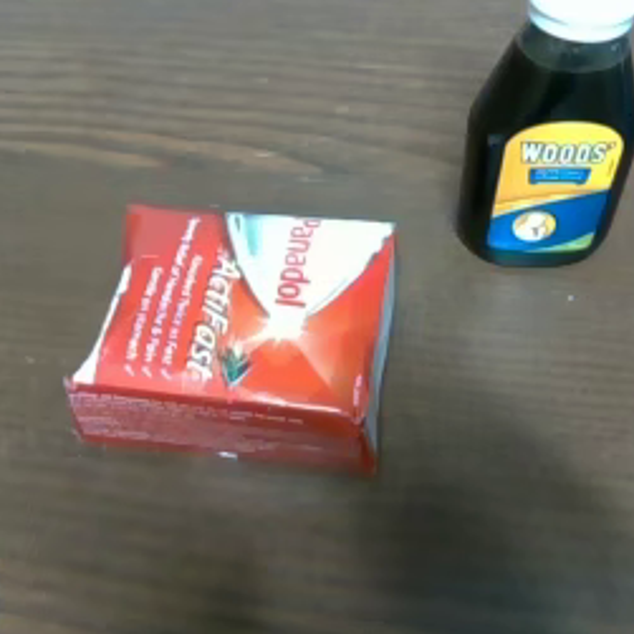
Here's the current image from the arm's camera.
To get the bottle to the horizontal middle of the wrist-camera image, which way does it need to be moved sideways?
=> left
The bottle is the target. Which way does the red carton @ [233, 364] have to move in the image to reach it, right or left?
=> right
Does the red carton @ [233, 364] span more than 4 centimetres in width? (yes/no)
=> yes
